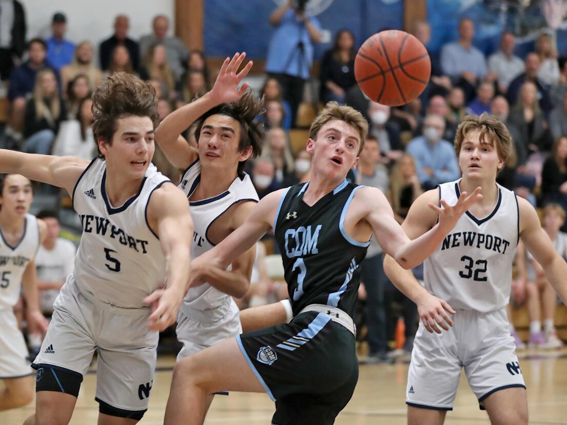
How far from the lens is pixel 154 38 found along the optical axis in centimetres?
1283

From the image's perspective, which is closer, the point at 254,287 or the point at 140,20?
the point at 254,287

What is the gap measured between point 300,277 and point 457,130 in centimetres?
160

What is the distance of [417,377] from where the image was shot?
493 centimetres

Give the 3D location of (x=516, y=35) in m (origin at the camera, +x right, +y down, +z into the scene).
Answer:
(4.37, -3.33, 17.03)

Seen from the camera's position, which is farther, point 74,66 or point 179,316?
point 74,66

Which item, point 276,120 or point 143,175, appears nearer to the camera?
point 143,175

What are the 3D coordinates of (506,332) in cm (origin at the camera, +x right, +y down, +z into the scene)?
(123, 66, 499)

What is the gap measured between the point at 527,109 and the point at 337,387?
11333 mm

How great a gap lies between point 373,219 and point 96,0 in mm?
10558

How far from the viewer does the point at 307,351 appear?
160 inches

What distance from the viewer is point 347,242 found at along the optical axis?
4248 millimetres

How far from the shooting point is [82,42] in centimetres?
1217

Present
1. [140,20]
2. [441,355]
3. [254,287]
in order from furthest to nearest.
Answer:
[140,20], [254,287], [441,355]

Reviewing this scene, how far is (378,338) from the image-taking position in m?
10.4

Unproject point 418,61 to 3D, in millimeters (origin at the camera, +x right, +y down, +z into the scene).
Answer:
(898, -1009, 6043)

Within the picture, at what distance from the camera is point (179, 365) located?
4176 millimetres

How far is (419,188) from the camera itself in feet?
36.3

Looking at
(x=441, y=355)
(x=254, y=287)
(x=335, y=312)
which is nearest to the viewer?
(x=335, y=312)

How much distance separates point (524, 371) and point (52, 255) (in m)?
5.30

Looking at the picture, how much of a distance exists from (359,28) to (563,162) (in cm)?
439

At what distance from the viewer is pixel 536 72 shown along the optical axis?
15.4m

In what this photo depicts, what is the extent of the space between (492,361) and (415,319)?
6239 mm
